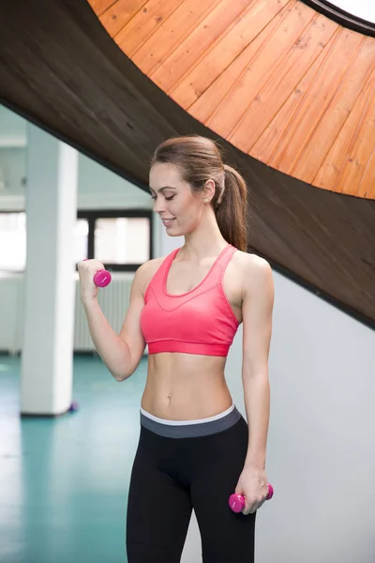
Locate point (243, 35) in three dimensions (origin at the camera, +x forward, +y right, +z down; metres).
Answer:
(2.23, 0.18, -0.80)

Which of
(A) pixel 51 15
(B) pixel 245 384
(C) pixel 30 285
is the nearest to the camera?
(B) pixel 245 384

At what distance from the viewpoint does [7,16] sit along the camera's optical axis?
2.21m

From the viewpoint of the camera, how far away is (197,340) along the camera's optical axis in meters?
1.49

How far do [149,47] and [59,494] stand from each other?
2.73 m

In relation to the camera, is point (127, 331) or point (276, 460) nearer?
point (127, 331)

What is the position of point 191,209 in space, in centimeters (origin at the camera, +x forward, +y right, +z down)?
(154, 1, -16)

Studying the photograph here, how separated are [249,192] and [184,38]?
1.88ft

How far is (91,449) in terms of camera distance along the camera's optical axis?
4824 millimetres

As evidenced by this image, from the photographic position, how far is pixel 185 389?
1.49m

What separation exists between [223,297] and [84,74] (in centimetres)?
118

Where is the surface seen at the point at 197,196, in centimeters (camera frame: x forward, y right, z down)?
(154, 2, -19)

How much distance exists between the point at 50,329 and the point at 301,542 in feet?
12.0

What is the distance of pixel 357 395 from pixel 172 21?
1560 mm

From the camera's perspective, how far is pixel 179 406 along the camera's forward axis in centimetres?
149

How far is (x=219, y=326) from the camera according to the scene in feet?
4.91

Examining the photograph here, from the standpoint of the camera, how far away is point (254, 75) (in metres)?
2.21

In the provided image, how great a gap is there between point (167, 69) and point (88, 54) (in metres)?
0.28

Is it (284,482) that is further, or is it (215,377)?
(284,482)

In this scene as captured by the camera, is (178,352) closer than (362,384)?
Yes

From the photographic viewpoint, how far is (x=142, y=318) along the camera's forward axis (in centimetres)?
156

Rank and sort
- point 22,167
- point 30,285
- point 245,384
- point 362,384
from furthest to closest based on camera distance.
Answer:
1. point 22,167
2. point 30,285
3. point 362,384
4. point 245,384

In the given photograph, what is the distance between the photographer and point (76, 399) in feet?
21.9
